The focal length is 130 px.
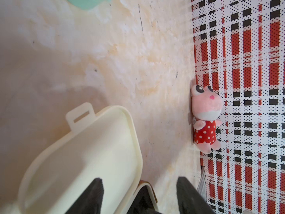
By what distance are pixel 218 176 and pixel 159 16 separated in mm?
644

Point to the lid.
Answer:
[81,166]

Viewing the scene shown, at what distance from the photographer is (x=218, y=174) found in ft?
1.96

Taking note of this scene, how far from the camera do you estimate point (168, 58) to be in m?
0.30

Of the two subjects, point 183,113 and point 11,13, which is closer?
point 11,13

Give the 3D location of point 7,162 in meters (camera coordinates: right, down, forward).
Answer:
(-0.086, 0.033, 0.081)

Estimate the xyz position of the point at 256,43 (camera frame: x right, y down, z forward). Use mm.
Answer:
(381, -199, 459)

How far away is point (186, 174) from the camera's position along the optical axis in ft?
1.28

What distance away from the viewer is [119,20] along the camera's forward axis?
0.555ft

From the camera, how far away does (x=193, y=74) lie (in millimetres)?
475

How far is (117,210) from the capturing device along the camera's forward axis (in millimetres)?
149

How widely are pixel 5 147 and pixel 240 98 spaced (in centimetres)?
62.5

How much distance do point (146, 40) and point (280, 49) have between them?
47.9cm

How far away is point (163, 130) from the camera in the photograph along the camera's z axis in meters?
0.27

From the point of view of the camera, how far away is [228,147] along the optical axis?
0.56 m

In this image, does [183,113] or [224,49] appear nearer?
[183,113]

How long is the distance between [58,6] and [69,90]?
6.4cm

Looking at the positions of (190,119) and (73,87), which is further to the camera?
(190,119)
